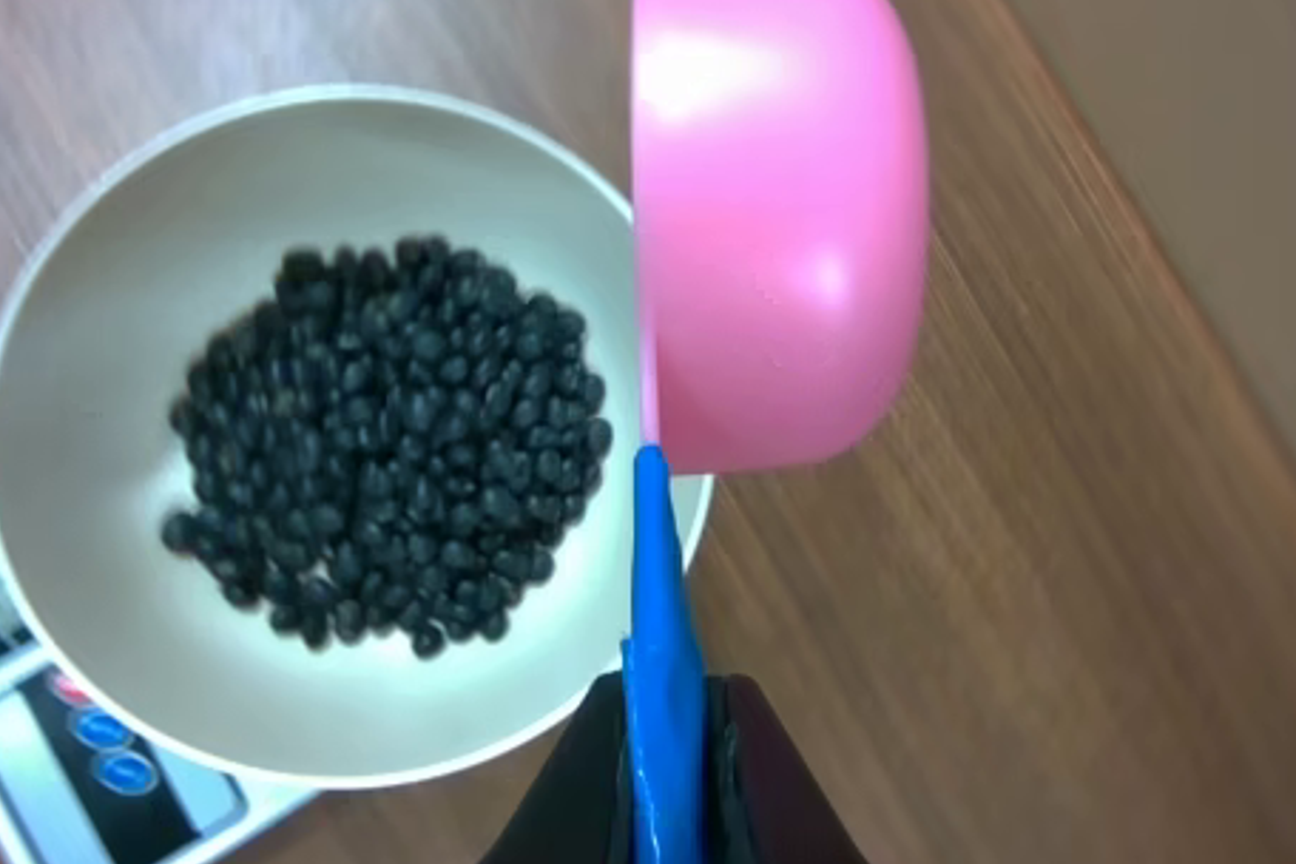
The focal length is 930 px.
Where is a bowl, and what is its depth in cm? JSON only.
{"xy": [333, 166], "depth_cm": 25.4}
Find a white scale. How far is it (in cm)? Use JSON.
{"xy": [112, 819], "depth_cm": 26.2}
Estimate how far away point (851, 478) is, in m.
0.35
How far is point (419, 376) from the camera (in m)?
0.27
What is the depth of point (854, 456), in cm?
35.6
